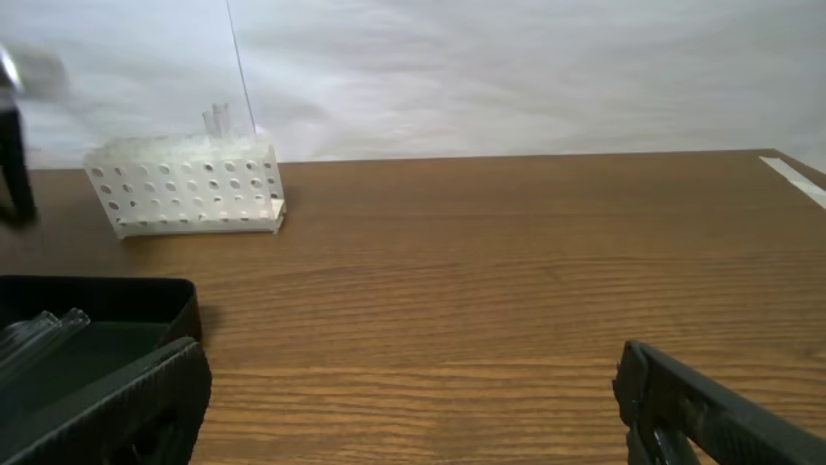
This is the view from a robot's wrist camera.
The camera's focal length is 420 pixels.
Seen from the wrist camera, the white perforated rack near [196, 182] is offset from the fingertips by 244 mm left.
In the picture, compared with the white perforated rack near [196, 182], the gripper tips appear lower.
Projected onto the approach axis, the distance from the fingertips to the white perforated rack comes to 311 mm.
